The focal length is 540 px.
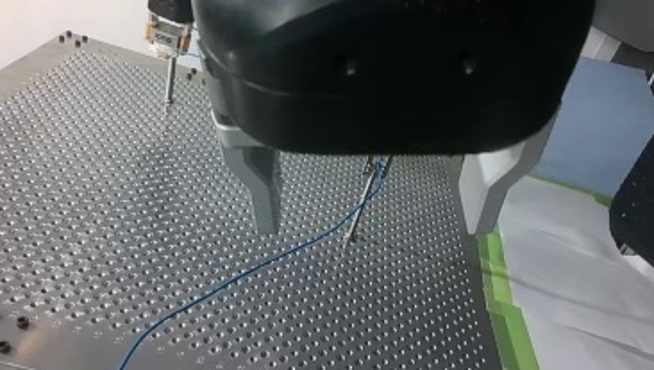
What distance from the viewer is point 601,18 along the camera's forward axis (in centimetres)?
150.1

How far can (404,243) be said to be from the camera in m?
0.78

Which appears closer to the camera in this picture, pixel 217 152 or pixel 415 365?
pixel 415 365

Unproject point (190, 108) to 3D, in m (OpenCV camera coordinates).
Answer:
(-0.235, -0.132, 0.943)

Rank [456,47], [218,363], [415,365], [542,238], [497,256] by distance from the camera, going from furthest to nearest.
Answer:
[542,238] > [497,256] > [415,365] > [218,363] > [456,47]

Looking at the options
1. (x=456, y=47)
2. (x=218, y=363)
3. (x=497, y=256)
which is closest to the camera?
(x=456, y=47)

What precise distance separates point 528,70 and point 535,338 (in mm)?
685

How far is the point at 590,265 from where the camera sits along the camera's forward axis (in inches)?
35.30

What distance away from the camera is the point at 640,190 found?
3.234 ft

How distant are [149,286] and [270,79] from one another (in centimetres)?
54.9

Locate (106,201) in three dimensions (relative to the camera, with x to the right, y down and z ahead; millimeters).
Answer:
(-277, 20, 685)

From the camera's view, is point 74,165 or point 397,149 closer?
point 397,149

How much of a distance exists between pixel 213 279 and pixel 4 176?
295 millimetres

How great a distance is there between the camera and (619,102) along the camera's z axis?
4.452ft

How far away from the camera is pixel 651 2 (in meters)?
1.38

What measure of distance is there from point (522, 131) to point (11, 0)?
175.6cm

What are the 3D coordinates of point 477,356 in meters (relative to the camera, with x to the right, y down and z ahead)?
(0.178, 0.202, 0.634)

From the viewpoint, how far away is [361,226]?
0.79 meters

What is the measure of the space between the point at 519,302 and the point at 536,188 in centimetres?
38.5

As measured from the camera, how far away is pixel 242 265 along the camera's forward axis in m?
0.65

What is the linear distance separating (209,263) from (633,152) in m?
1.05

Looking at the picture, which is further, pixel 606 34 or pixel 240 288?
pixel 606 34

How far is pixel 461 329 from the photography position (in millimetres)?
665
